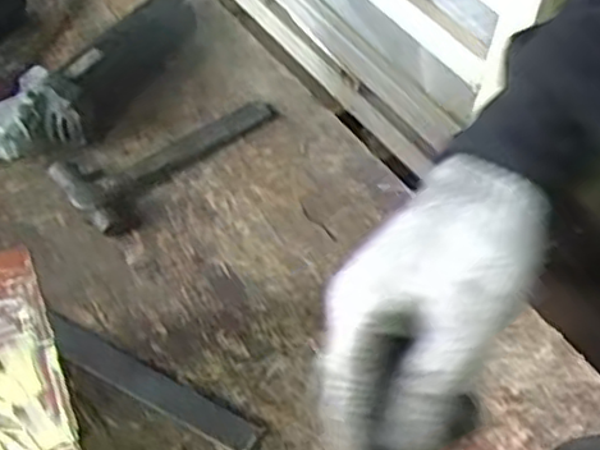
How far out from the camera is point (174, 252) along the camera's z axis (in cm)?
78.0

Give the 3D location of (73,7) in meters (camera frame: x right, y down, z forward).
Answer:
(-0.286, -0.275, 1.058)

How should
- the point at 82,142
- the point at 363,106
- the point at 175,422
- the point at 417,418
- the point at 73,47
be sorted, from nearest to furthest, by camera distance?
the point at 417,418, the point at 175,422, the point at 82,142, the point at 73,47, the point at 363,106

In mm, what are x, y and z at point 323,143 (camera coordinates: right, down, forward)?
(24, -84, 860)

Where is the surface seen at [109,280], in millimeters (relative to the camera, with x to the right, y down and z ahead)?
(-176, 51, 763)

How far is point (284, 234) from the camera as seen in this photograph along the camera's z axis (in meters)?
0.790

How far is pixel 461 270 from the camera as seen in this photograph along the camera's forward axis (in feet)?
1.043

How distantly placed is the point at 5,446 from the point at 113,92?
468 mm

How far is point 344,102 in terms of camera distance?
1.453m

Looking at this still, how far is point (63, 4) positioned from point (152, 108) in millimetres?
263

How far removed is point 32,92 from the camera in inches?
32.59

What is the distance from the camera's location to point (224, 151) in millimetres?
860

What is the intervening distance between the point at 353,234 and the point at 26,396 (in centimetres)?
37.7

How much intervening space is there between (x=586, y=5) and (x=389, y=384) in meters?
0.179

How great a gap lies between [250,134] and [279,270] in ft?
0.579

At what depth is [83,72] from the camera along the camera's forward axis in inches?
35.00

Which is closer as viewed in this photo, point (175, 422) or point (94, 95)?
point (175, 422)

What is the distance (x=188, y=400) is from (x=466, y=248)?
0.408 metres

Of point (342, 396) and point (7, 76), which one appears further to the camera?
point (7, 76)

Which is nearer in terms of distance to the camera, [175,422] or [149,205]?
[175,422]

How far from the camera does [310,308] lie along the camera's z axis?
0.741 meters

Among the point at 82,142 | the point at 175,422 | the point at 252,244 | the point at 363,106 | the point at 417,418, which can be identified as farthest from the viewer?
the point at 363,106

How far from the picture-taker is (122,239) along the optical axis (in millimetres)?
787
